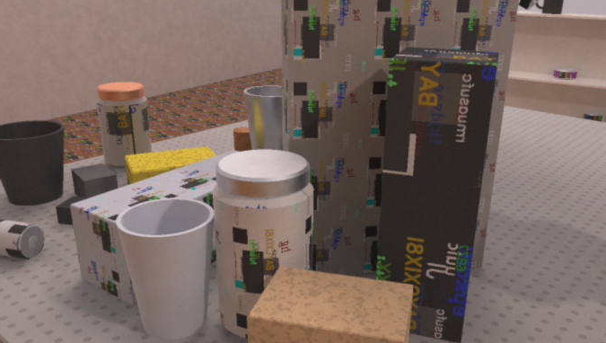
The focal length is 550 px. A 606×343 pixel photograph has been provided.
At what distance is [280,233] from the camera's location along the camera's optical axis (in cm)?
37.6

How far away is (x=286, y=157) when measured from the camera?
0.406 m

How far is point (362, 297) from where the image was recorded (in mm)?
345

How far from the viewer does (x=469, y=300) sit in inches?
18.16

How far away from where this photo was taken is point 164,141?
89.5 cm

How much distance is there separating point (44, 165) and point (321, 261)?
353 millimetres

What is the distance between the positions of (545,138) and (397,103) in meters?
0.666

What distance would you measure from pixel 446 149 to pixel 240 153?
0.493 feet

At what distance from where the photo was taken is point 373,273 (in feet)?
1.637

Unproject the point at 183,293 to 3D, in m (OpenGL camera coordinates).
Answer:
(-0.086, -0.087, -0.398)

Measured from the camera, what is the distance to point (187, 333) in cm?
41.5

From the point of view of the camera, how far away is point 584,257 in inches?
20.99

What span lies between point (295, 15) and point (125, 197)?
0.215m

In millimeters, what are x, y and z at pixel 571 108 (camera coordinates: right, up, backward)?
(1098, 259, -2222)

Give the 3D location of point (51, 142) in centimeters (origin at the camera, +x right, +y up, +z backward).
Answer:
(-28.2, 3.3, -63.4)

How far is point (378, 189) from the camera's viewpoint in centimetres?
47.2
